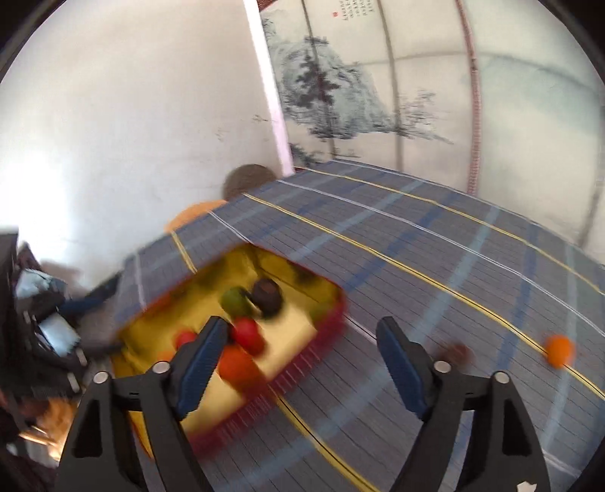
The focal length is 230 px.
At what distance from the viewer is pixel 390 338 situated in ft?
0.297

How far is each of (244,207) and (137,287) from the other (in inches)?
11.88

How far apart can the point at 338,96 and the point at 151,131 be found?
1.226m

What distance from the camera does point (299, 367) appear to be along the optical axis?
0.183m

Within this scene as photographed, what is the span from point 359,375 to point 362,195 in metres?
0.389

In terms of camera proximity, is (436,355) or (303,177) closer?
(436,355)

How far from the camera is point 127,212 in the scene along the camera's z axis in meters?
1.291

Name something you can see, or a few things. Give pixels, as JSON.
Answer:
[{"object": "loose orange fruit", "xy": [560, 350]}]

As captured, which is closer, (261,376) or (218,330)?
(218,330)

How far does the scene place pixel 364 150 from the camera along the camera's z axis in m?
1.195

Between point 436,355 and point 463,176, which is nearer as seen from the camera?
point 436,355

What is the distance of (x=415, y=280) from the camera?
0.265 metres

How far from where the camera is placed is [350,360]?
20.3 cm

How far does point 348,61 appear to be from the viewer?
896mm

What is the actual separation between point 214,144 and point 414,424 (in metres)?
1.798

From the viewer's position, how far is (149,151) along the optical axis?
120.9 centimetres

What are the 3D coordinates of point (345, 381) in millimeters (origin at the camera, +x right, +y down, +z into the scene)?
(40, 112, 187)

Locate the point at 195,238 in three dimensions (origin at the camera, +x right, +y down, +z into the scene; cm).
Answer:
(-22.4, -3.8, 45.4)
